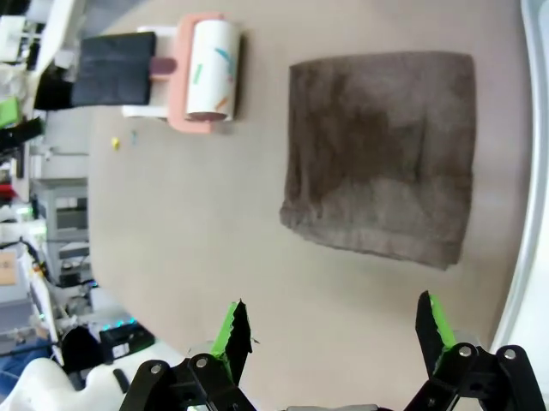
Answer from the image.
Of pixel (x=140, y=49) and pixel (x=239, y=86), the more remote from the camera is pixel (x=239, y=86).
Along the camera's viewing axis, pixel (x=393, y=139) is 222 mm out.
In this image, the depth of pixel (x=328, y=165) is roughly 259 mm.
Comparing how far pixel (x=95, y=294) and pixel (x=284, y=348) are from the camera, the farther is pixel (x=95, y=294).
